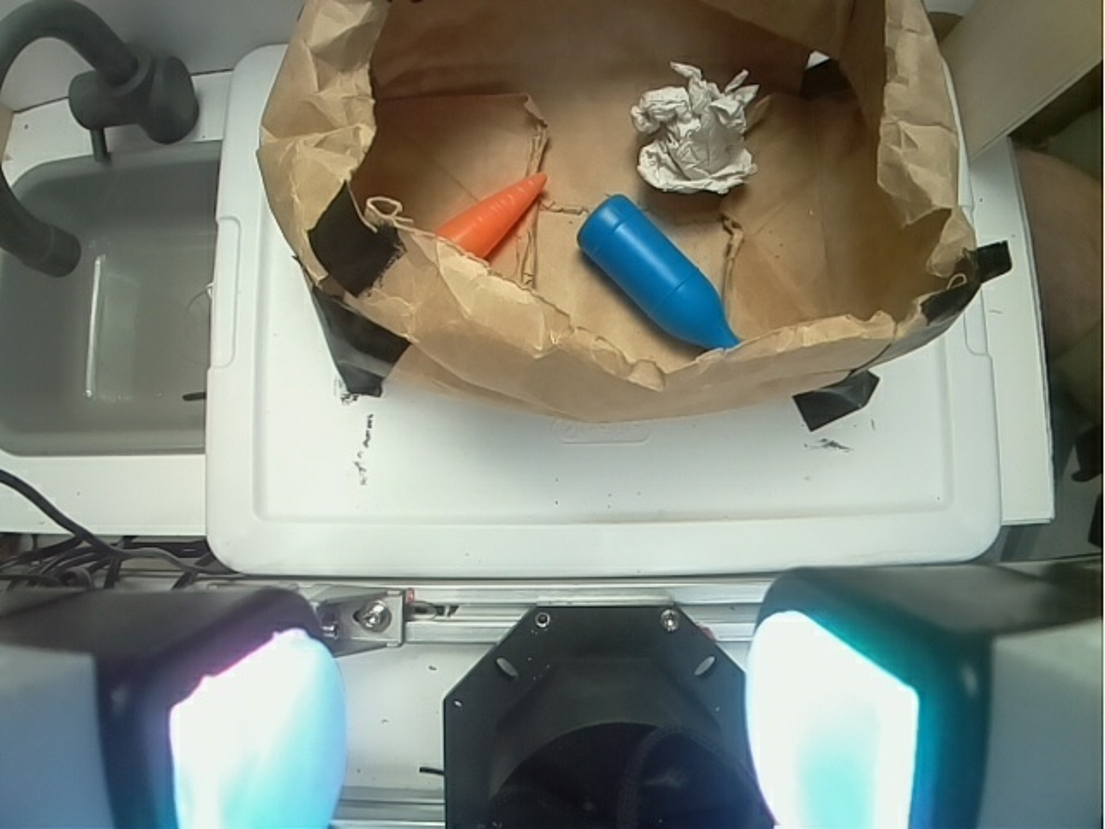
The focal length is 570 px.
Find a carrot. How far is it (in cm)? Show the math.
Pixel: (491, 218)
Endpoints: (485, 197), (509, 233)
Span in the image = sqrt((509 - 485)^2 + (233 - 197)^2) = 43 px
Real span ≈ 2.1 cm
Depth = focal length * real span / span in the image = 570 * 2.1 / 43 = 27.8 cm
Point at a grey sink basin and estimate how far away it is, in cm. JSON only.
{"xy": [106, 318], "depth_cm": 34.4}
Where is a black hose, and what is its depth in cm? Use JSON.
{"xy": [109, 71], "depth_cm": 27.8}
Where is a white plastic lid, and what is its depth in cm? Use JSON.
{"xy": [587, 491], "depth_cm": 28.7}
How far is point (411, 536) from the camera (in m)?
0.29
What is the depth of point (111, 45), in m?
0.27
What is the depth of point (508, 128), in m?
0.30
